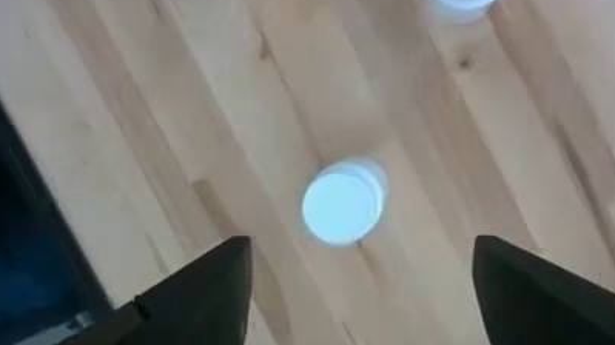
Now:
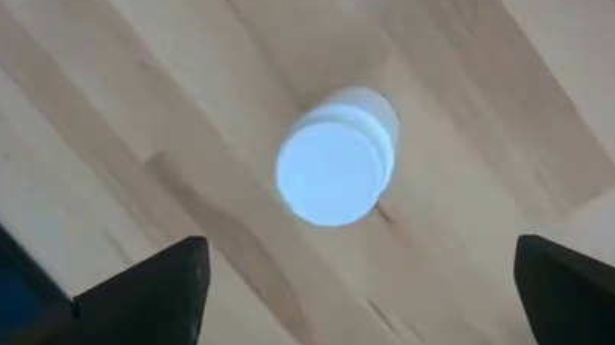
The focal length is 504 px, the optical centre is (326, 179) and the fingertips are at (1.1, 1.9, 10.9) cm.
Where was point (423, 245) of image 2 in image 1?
[390, 284]
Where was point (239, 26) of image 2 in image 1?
[288, 99]
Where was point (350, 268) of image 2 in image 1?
[333, 293]
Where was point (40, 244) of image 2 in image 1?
[89, 234]
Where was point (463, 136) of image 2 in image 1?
[432, 206]
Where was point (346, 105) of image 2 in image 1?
[358, 166]
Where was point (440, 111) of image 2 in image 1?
[419, 185]
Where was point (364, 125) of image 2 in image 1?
[369, 182]
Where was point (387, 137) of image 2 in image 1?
[380, 195]
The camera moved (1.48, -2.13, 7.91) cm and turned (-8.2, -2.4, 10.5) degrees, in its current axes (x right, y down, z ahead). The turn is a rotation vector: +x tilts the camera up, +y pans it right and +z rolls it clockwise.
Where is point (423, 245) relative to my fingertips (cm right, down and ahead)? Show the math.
Same point in image 1: (390, 284)
Lens distortion: small
With the camera's turn undone = (390, 284) rotated by (8.2, 2.4, -10.5) degrees = (422, 196)
Disparity in y = 196 - 245 = -49 px
Pixels from centre = 196 - 179 = 17 px
Depth = (focal length × move down - pixels from centre × move ahead) / disparity = (504 × (-2.13) - 17 × 7.91) / (-49) = (-1073.52 - 134.47) / (-49) = -1207.99 / (-49) = 24.7 cm
Right of the camera = (x - centre x) × depth / focal length = (423 - 326) × 24.7 / 504 = 4.8 cm
Down from the camera = (y - centre y) × depth / focal length = (245 - 179) × 24.7 / 504 = 3.2 cm
Offset = (right, down, depth) - fingertips = (4.8, 3.2, 24.7) - (1.1, 1.9, 10.9) = (3.7, 1.3, 13.8) cm
Would closing now pinch that exact spot? no
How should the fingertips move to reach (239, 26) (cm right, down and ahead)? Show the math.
Same point in image 1: (288, 99)
Lens distortion: small
With the camera's turn undone = (288, 99) rotated by (8.2, 2.4, -10.5) degrees = (287, 30)
Disparity in x = 287 - 239 = 48 px
Pixels from centre = 287 - 326 = -39 px
Depth = (focal length × move right - pixels from centre × move ahead) / disparity = (504 × 1.48 - (-39) × 7.91) / 48 = (745.92 - (-308.49)) / 48 = 1054.41 / 48 = 22.0 cm
Right of the camera = (x - centre x) × depth / focal length = (239 - 326) × 22.0 / 504 = -3.8 cm
Down from the camera = (y - centre y) × depth / focal length = (26 - 179) × 22.0 / 504 = -6.7 cm
Offset = (right, down, depth) - fingertips = (-3.8, -6.7, 22.0) - (1.1, 1.9, 10.9) = (-4.9, -8.6, 11.1) cm
Would closing now pinch that exact spot? no
